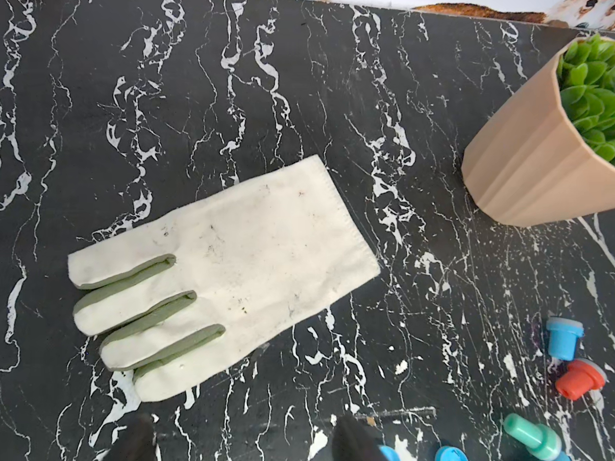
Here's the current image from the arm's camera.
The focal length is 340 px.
**Question:** how far away is the glove near 234,272 from the point at 464,88
I need it in cm. Just the number.
**Answer:** 36.8

**Question:** Please identify which of the point at 590,389 and the point at 414,368 is nearest the camera.
**Answer:** point at 414,368

**Question:** how much deeper in the frame is the point at 500,304 than the glove near 234,272
I need it in cm. Just the number.
**Answer:** 8.8

**Question:** Depth reading at the point at 58,257, in cm? Just the number.
**Answer:** 25.6

**Question:** does the point at 588,122 sit further than 40cm away from the lens
Return a boolean.
**Answer:** false

**Question:** Determine whether the point at 179,364 or the point at 464,88 is closer to the camera.
**Answer:** point at 179,364

